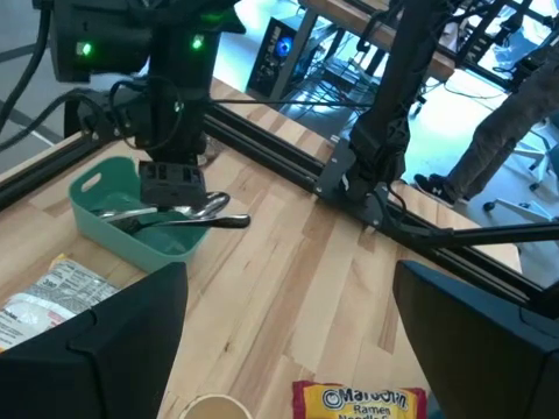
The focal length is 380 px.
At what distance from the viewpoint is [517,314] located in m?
0.074

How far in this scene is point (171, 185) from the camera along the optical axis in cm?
31.0

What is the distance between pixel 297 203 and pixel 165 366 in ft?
1.768

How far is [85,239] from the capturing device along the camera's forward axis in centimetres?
43.1

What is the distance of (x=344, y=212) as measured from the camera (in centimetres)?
64.7

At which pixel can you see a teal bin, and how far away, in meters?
(126, 248), 0.402 meters

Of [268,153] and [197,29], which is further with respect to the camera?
[268,153]

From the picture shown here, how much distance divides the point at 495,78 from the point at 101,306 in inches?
79.87

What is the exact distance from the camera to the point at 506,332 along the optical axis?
6.7 centimetres

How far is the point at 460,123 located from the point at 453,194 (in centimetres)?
138.8

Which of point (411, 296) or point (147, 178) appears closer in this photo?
point (411, 296)

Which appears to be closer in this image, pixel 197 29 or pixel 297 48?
pixel 197 29

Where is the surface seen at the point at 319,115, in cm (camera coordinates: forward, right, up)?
(243.2, 25.3, 59.9)

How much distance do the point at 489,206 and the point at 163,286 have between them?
9.377ft

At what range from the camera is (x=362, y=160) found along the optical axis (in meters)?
0.598

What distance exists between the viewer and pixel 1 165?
145.9cm

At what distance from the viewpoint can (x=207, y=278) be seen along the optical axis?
45.8 centimetres

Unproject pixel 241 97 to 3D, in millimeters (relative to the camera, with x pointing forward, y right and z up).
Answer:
(781, -79, 233)
